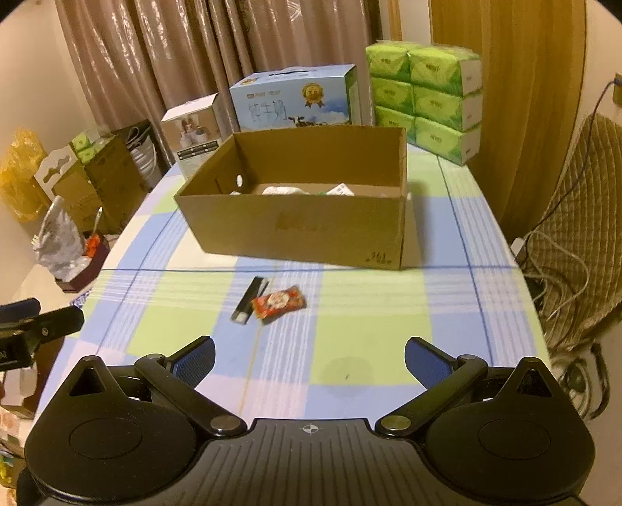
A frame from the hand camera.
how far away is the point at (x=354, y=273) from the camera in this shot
around 421 millimeters

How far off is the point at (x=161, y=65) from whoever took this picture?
around 1146 millimeters

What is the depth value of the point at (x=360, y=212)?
around 343 millimeters

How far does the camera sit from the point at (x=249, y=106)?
around 590 millimeters

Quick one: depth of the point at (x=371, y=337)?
around 351 millimeters

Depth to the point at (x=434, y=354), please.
around 101 millimeters

